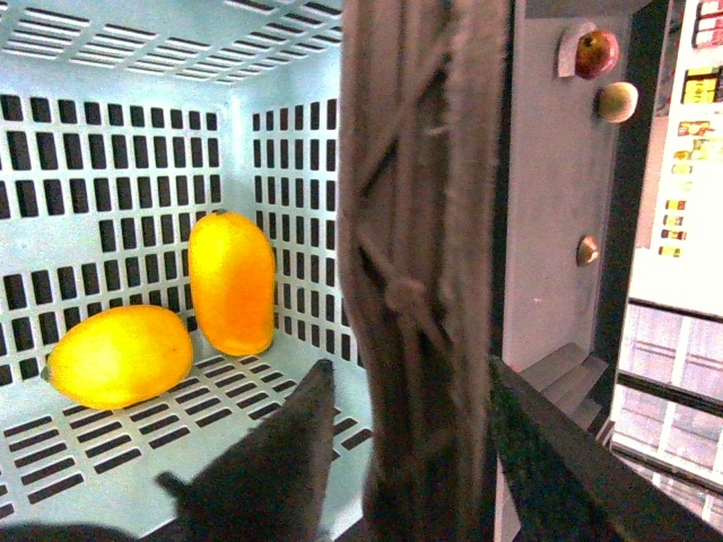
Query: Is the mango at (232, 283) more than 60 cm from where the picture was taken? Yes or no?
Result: no
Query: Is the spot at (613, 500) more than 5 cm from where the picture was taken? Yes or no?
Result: yes
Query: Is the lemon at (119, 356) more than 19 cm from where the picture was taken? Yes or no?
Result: yes
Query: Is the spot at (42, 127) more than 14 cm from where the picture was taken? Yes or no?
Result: yes
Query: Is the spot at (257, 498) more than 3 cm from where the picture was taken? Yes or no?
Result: yes
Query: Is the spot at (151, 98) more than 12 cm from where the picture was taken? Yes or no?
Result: yes
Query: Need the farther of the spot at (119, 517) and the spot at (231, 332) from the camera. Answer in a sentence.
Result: The spot at (231, 332), it's more distant.
